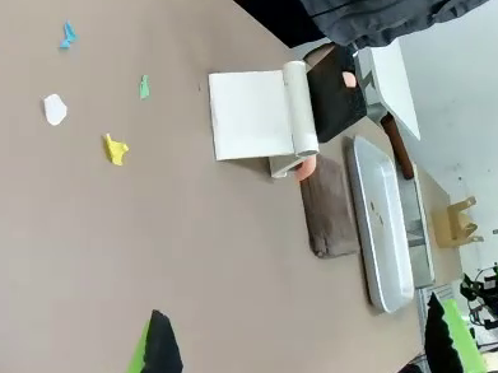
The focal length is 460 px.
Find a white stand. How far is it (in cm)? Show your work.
Position in the image: (261, 107)
Endpoints: (213, 130), (312, 115)
Apparent size = √((312 - 213)² + (130 - 115)²) = 100 px
Actual size ≈ 11.0 cm
Distance from the camera = focal length · actual size / apparent size = 460 · 11.0 / 100 = 50.6 cm
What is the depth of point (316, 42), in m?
0.93
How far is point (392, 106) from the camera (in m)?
1.57
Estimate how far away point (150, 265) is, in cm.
36.6
